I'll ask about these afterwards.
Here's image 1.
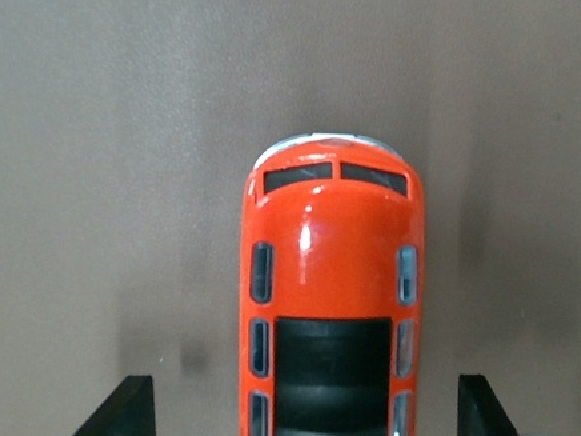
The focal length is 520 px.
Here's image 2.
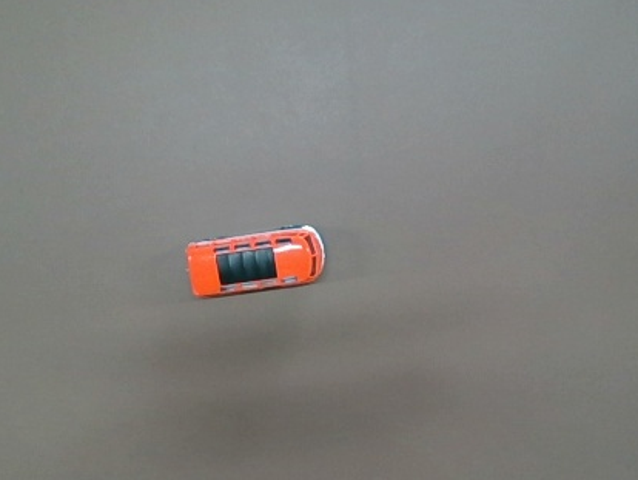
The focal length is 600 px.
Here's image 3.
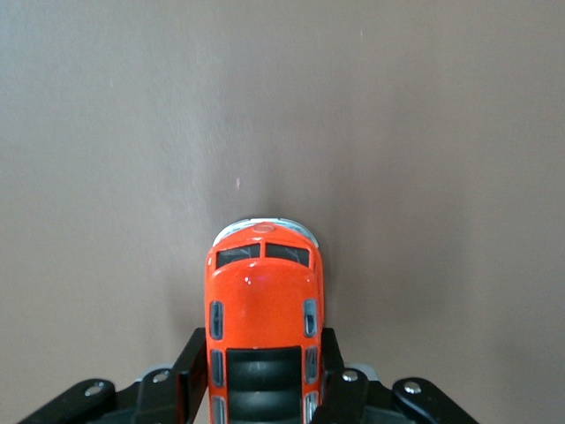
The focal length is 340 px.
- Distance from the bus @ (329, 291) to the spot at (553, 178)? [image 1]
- 9.2 cm.
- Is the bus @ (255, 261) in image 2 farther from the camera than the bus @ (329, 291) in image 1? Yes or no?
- Yes.
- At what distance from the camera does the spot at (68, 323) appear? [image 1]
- 17.6 cm.
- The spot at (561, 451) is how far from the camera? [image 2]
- 59.2 cm.
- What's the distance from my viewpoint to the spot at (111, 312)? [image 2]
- 57.1 cm.
